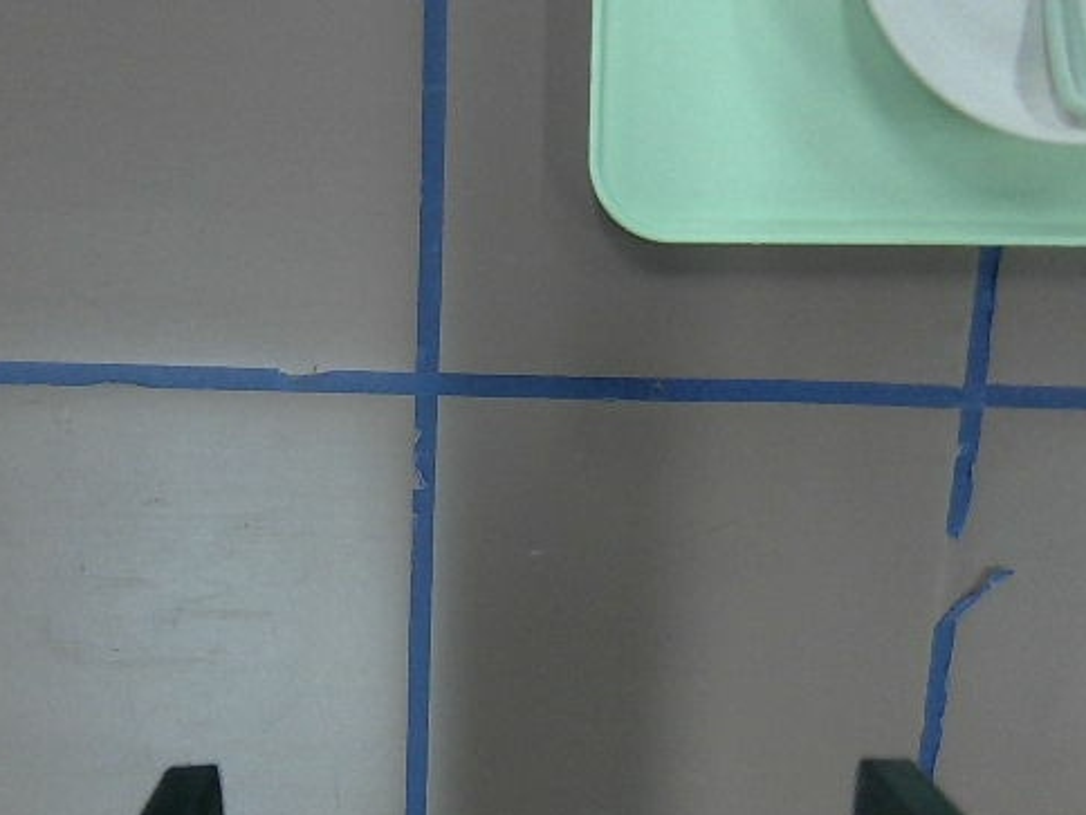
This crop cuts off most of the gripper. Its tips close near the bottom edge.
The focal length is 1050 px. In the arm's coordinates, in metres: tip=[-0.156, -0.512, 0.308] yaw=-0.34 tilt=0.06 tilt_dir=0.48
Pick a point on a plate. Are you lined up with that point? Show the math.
Plate: pixel (977, 50)
Spot straight below the gripper: (476, 509)
Offset right in the image ≈ 0.205 m
Offset up in the image ≈ 0.183 m
Image right, in the arm's axes = (cos(yaw), sin(yaw)) = (cos(-0.34), sin(-0.34)) = (0.943, -0.333)
Image up, in the arm's axes = (-sin(yaw), cos(yaw)) = (0.333, 0.943)
Move = offset right × image right + offset up × image up = 0.205 × (0.943, -0.333) + 0.183 × (0.333, 0.943) = (0.254, 0.104) m
Target = tip + move = (-0.156, -0.512) + (0.254, 0.104) = (0.098, -0.408) m
Distance to move = √(0.254² + 0.104²) = 0.274 m
Lined up (within 0.02 m)? 0.274 ≥ 0.02, so no
